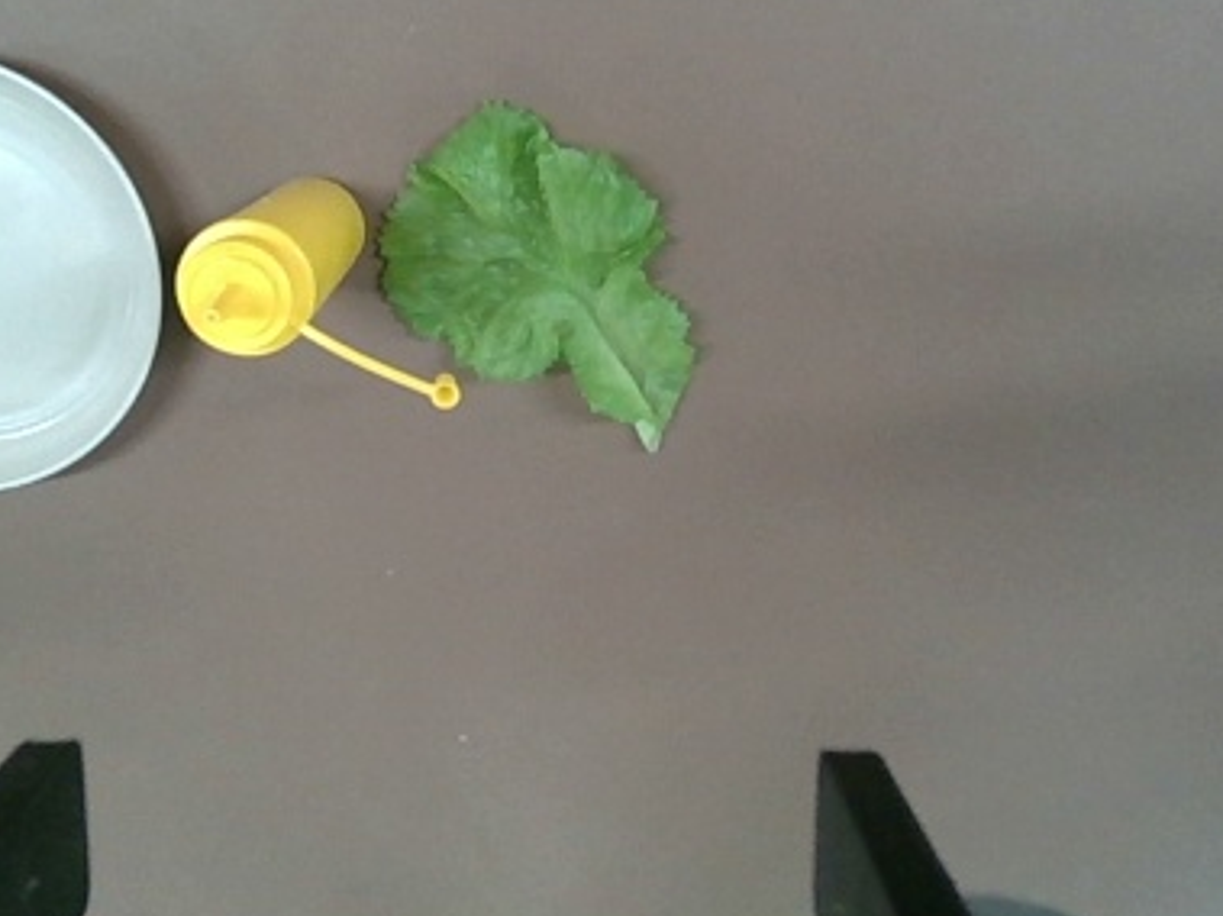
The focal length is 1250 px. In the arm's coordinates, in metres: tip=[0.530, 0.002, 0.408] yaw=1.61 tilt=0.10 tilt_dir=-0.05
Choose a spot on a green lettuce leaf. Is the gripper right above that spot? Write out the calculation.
Green lettuce leaf: at (517, 237)
Spot straight below the gripper: (517, 267)
Gap right in the image: about 0.001 m
Gap up in the image: about 0.014 m
Image right, in the arm's axes = (cos(yaw), sin(yaw)) = (cos(1.61), sin(1.61)) = (-0.039, 0.999)
Image up, in the arm's axes = (-sin(yaw), cos(yaw)) = (-0.999, -0.039)
Move = gap right * image right + gap up * image up = 0.001 * (-0.039, 0.999) + 0.014 * (-0.999, -0.039) = (-0.014, 0.000) m
New position = tip + move = (0.530, 0.002) + (-0.014, 0.000) = (0.516, 0.002) m
Length of the move = sqrt((-0.014)^2 + 0.000^2) = 0.014 m
Lined up (within 0.02 m)? 0.014 < 0.02, so yes
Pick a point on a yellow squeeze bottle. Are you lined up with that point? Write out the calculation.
Yellow squeeze bottle: at (259, 272)
Spot straight below the gripper: (517, 267)
Gap right in the image: about -0.081 m
Gap up in the image: about 0.023 m
Image right, in the arm's axes = (cos(yaw), sin(yaw)) = (cos(1.61), sin(1.61)) = (-0.039, 0.999)
Image up, in the arm's axes = (-sin(yaw), cos(yaw)) = (-0.999, -0.039)
Move = gap right * image right + gap up * image up = -0.081 * (-0.039, 0.999) + 0.023 * (-0.999, -0.039) = (-0.020, -0.082) m
New position = tip + move = (0.530, 0.002) + (-0.020, -0.082) = (0.510, -0.080) m
Length of the move = sqrt((-0.020)^2 + (-0.082)^2) = 0.084 m
Lined up (within 0.02 m)? 0.084 >= 0.02, so no
